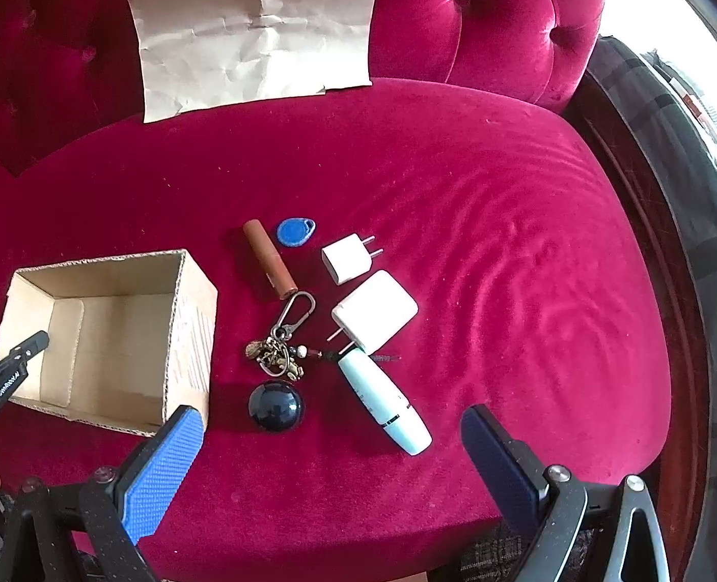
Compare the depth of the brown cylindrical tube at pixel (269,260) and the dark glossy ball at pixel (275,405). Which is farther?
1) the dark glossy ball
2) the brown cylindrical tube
2
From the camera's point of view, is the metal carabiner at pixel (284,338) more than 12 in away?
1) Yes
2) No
2
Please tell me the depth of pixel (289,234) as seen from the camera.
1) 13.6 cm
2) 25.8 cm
2
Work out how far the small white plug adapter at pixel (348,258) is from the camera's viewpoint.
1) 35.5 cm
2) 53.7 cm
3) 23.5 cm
3
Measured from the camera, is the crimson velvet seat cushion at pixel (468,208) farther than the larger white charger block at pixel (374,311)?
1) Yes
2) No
1
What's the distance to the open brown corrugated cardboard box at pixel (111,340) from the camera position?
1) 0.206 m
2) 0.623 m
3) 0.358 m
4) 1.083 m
1
